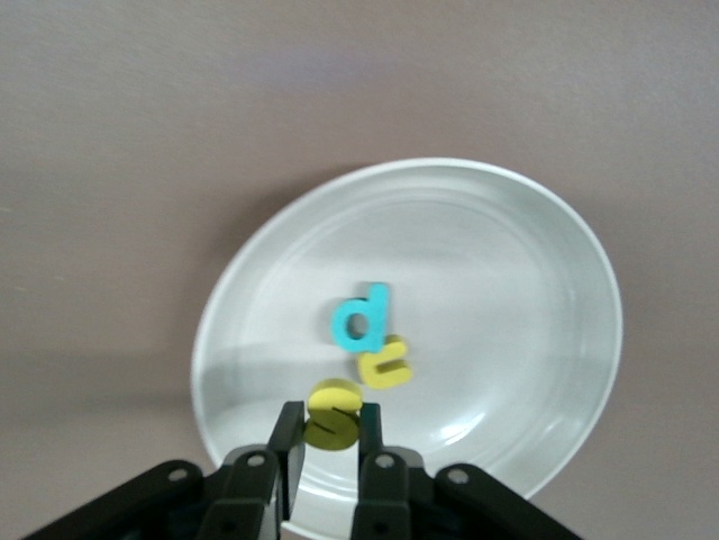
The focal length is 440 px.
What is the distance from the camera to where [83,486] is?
0.216 metres

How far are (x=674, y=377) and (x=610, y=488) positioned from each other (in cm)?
8.3

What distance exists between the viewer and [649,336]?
9.68 inches

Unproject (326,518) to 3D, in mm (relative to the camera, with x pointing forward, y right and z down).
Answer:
(229, -19, 130)

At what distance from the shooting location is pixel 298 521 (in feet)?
0.731

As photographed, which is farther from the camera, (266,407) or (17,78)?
(266,407)

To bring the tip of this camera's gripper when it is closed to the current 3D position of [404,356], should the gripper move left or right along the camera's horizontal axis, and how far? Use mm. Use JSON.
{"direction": "right", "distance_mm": 32}

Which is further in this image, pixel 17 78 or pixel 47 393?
pixel 47 393

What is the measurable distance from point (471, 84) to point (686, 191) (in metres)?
0.131

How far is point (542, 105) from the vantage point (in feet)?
0.641

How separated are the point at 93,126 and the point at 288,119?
0.076 m

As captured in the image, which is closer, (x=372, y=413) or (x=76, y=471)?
(x=372, y=413)

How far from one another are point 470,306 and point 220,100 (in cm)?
14.5

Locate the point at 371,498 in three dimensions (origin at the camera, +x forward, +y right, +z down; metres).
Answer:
(0.100, 0.002, 0.052)

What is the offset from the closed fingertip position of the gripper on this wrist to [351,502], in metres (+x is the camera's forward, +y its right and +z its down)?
(0.070, 0.005, 0.065)

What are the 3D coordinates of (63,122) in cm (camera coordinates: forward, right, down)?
(16.7, -11.6, -5.8)

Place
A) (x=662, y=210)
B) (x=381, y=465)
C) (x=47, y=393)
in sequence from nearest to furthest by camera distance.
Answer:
(x=381, y=465), (x=47, y=393), (x=662, y=210)

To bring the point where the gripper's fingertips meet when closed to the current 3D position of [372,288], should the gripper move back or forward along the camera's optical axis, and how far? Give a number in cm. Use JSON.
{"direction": "forward", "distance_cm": 3.4}

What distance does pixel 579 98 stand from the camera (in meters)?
0.198

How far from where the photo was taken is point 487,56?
185 millimetres

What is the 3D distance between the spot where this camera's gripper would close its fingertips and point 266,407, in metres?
0.058

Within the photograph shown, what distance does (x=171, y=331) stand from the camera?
0.652ft

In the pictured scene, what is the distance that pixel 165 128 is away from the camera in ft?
0.568

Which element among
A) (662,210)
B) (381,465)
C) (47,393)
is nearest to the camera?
(381,465)

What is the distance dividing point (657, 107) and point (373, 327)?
171mm

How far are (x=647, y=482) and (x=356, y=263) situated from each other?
0.821 ft

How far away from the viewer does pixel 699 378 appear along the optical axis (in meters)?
0.261
